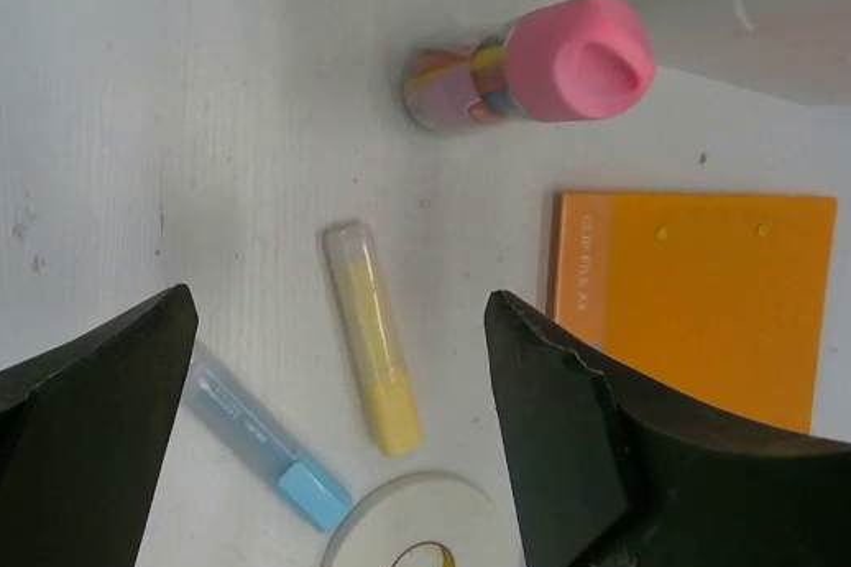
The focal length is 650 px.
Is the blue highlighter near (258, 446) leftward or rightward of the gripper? left
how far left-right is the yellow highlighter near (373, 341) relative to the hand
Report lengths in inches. right 0.4 inches
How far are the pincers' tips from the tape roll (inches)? about 10.0 inches
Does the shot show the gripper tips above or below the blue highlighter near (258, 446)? above
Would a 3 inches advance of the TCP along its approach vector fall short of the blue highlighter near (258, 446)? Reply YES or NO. NO
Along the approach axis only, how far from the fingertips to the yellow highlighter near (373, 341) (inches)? about 3.0 inches
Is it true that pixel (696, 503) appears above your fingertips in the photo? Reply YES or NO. NO
